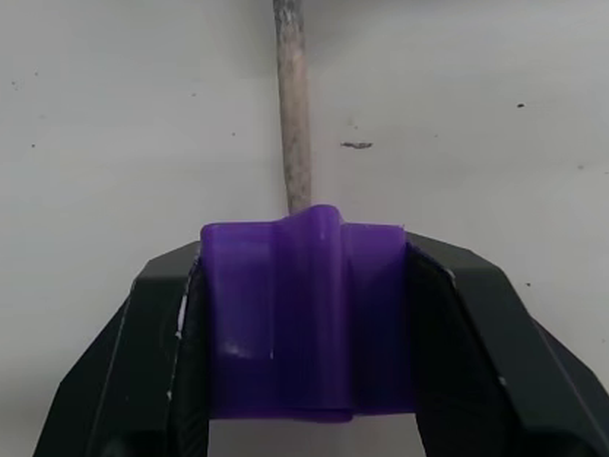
With the gripper opened to 0.068 meters, will the purple block at (310, 346) fit between the fingers? yes
